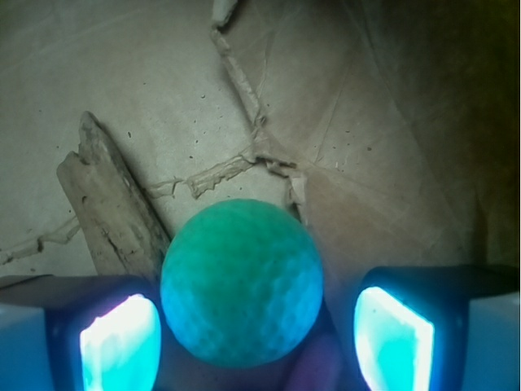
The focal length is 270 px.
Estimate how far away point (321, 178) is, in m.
0.09
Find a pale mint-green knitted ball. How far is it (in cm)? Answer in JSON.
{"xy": [238, 284], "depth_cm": 5.3}
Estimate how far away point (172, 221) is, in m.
0.08
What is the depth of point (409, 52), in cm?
8.7
